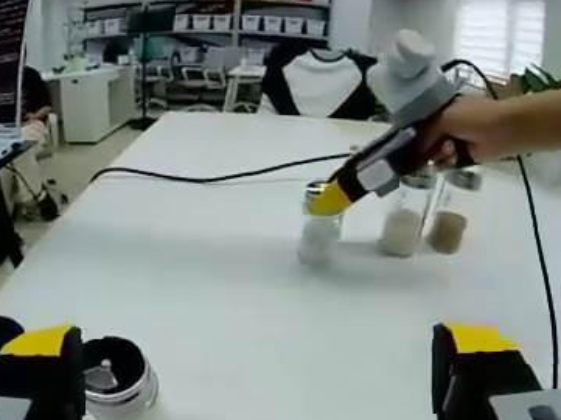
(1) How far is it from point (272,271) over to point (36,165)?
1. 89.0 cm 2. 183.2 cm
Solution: 2
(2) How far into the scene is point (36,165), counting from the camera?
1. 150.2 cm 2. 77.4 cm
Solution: 1
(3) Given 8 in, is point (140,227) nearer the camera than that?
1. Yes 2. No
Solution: 2
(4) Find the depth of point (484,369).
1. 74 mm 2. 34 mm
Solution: 1
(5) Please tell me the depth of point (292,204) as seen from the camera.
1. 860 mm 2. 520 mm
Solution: 2
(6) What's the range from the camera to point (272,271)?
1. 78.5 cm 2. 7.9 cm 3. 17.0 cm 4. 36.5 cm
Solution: 4
